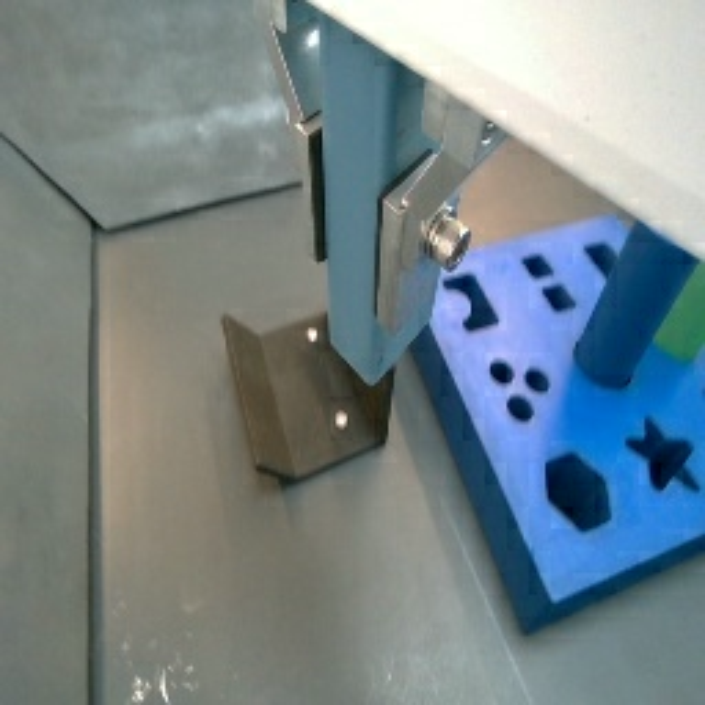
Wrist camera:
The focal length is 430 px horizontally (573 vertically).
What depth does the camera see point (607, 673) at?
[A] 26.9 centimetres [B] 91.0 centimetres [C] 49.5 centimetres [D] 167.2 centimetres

[A] 26.9 centimetres

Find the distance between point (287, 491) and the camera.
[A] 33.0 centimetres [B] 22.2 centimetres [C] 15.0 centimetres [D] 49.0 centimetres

[A] 33.0 centimetres

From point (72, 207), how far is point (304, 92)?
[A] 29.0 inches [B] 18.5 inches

[B] 18.5 inches

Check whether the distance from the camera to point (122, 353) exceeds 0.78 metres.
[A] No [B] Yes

[A] No

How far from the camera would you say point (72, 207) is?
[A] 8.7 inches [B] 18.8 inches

[B] 18.8 inches

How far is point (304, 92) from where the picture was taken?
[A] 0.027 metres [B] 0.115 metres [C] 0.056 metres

[B] 0.115 metres

